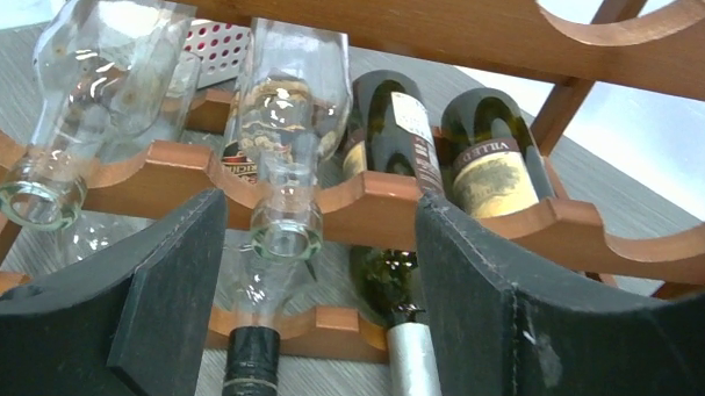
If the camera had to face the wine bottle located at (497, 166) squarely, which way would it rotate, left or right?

Right

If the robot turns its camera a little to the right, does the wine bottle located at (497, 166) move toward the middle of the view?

Yes

